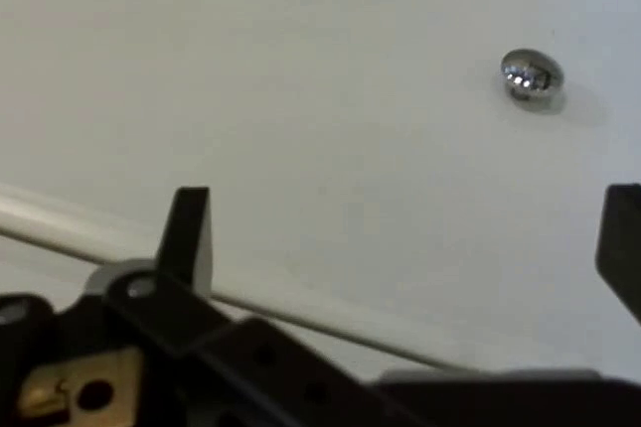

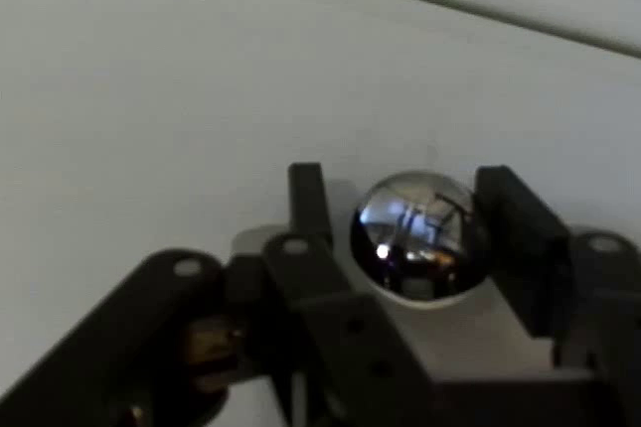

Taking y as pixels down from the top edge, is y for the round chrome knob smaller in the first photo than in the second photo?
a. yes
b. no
a
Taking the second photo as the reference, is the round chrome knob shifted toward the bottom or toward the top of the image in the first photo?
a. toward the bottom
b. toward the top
b
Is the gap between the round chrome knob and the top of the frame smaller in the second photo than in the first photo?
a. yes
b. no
b
